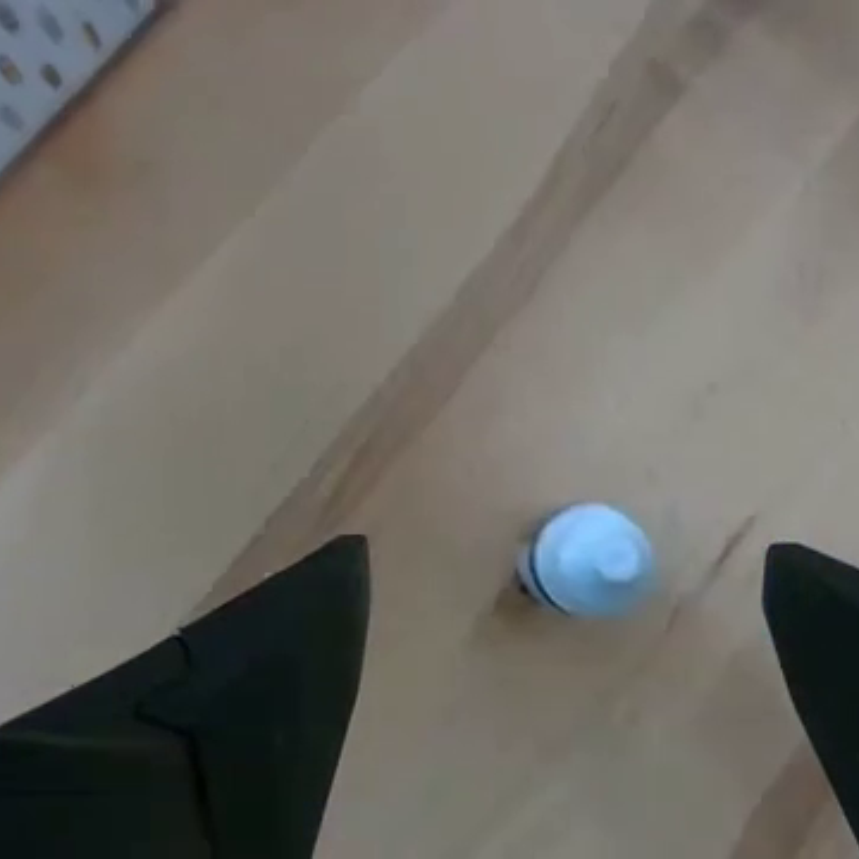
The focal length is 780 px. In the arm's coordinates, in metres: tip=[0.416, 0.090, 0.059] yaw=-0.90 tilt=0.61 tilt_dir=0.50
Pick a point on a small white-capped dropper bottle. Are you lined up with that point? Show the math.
Small white-capped dropper bottle: at (588, 566)
Going straight down, the gripper lands at: (569, 572)
Gap right in the picture ≈ 0.002 m
Gap up in the picture ≈ 0.001 m
Picture right, in the arm's axes = (cos(yaw), sin(yaw)) = (cos(-0.90), sin(-0.90)) = (0.622, -0.783)
Picture up, in the arm's axes = (-sin(yaw), cos(yaw)) = (0.783, 0.622)
Move = gap right × picture right + gap up × picture up = 0.002 × (0.622, -0.783) + 0.001 × (0.783, 0.622) = (0.002, -0.001) m
Target = tip + move = (0.416, 0.090) + (0.002, -0.001) = (0.418, 0.089) m
Distance to move = √(0.002² + (-0.001)²) = 0.002 m
Lined up (within 0.02 m)? 0.002 < 0.02, so yes
